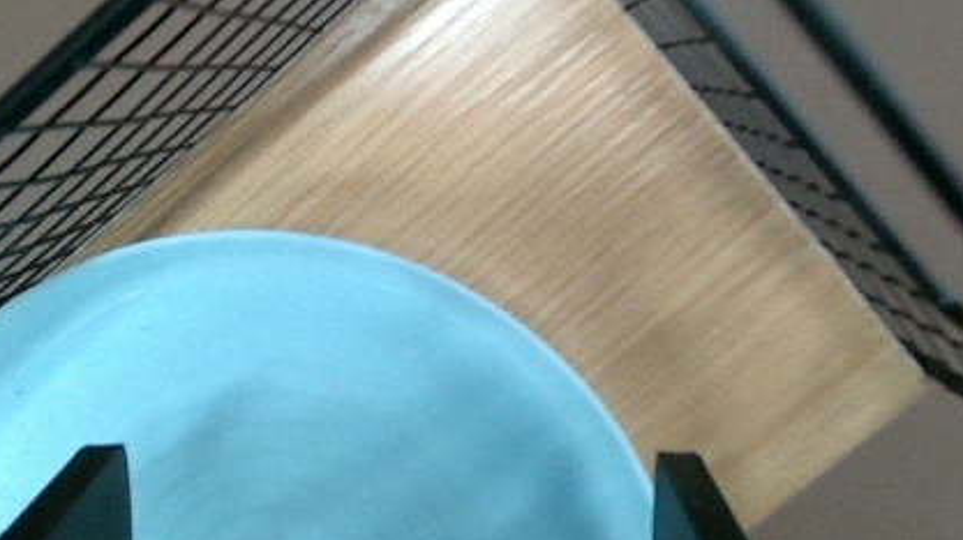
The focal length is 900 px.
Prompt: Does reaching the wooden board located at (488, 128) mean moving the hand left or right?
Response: right

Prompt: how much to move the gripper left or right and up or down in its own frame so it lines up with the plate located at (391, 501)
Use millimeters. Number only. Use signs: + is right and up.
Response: -5, -26

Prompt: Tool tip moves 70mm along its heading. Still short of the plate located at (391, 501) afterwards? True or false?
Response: false

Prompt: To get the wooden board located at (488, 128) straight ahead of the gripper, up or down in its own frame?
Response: up

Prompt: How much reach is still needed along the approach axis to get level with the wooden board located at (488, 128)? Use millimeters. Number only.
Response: 49

